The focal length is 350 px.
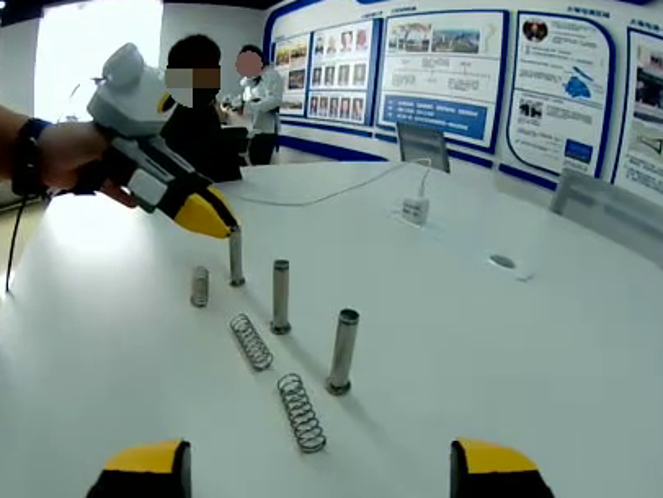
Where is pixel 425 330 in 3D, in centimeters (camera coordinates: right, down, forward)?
(8.0, 6.8, 27.7)

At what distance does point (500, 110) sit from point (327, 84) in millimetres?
1988

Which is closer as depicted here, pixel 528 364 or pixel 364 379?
pixel 364 379

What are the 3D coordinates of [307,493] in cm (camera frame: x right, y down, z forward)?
(-1.1, 11.9, 13.7)

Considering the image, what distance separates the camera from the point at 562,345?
0.882 ft

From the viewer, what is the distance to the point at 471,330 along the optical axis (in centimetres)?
28.3

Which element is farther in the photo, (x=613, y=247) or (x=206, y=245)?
(x=613, y=247)

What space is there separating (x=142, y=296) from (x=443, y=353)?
0.881ft

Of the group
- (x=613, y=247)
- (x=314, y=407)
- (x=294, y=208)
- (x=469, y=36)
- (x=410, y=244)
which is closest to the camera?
(x=314, y=407)

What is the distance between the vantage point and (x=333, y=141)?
345.4cm

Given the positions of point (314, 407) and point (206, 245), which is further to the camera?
point (206, 245)

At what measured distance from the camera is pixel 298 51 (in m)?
3.63

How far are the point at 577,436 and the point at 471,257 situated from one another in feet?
0.99

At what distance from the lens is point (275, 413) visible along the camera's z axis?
18.3 centimetres

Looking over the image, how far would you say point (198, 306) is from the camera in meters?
0.28

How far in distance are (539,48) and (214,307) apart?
91.84 inches

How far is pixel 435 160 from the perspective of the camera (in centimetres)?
210.6

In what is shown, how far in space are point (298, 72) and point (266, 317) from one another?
4.10m

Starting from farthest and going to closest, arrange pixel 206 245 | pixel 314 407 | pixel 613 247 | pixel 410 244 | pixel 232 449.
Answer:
1. pixel 613 247
2. pixel 410 244
3. pixel 206 245
4. pixel 314 407
5. pixel 232 449

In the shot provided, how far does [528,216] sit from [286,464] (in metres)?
0.80

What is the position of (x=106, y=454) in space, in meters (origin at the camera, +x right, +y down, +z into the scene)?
(-0.123, 0.109, 0.133)

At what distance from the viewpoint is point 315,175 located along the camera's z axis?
0.84 m

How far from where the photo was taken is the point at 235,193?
24.89 inches
